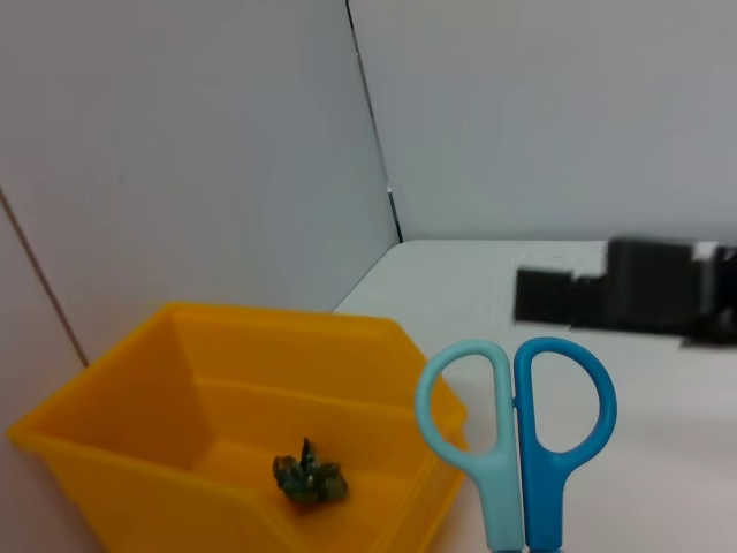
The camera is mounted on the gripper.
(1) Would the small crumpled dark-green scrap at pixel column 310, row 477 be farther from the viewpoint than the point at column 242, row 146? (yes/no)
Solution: no
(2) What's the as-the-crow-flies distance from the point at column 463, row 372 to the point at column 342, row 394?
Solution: 0.134 m
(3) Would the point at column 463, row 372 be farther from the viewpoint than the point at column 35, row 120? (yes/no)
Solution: yes
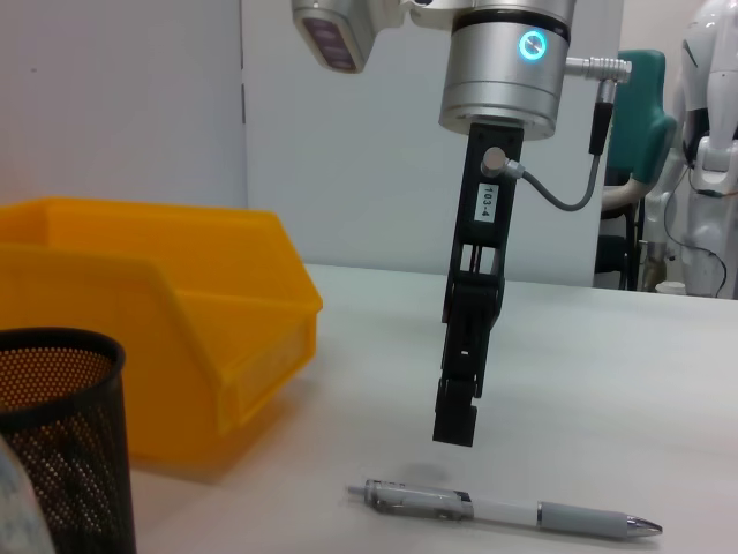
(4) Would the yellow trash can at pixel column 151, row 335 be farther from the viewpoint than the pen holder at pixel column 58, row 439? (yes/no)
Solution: yes
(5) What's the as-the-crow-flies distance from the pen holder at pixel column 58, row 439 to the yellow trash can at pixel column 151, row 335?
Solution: 0.122 m
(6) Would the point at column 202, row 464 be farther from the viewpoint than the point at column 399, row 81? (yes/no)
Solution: no
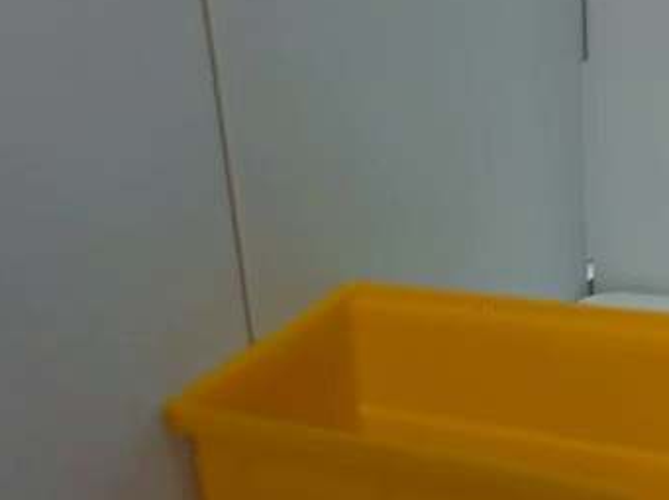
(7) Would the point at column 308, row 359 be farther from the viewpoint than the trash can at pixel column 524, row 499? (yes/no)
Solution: yes
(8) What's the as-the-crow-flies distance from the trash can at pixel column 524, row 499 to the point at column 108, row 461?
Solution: 0.150 m
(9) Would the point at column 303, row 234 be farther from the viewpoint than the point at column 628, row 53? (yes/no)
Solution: no
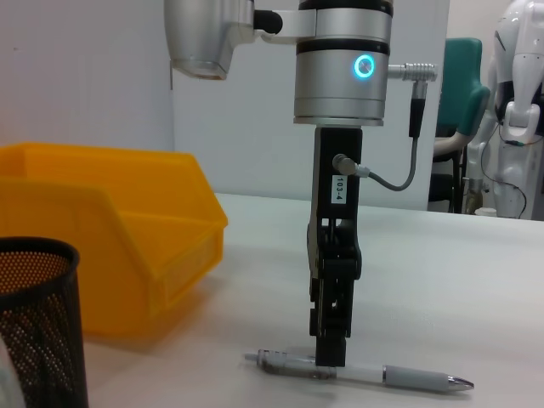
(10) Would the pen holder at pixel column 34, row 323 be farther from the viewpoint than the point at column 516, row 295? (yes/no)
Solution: no
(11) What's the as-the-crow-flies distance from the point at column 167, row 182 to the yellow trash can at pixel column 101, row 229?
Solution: 0.124 m
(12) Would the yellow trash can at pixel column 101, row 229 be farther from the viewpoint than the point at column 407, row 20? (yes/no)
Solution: no
